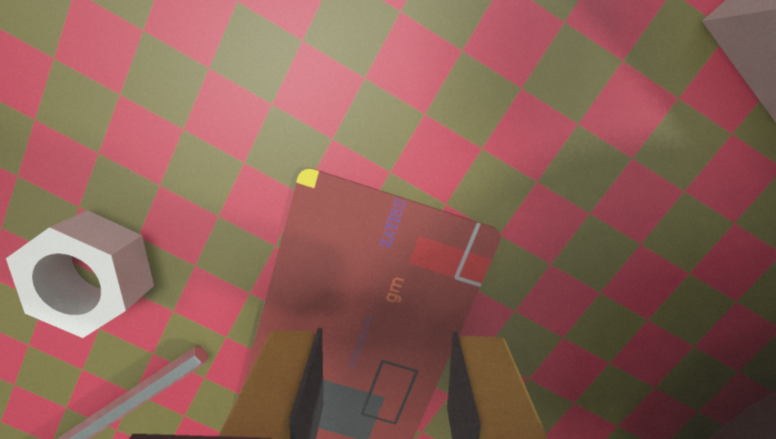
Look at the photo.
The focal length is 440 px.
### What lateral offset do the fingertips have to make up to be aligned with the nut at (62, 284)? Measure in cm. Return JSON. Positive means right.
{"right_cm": -8.5}

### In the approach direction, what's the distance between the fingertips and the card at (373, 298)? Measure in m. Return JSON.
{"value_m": 0.022}

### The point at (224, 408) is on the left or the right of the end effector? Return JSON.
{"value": "left"}

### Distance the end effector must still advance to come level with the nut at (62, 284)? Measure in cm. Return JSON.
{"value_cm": 1.8}

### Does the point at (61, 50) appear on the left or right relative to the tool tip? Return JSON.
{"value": "left"}

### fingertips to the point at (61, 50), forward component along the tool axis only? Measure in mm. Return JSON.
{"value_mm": 22}

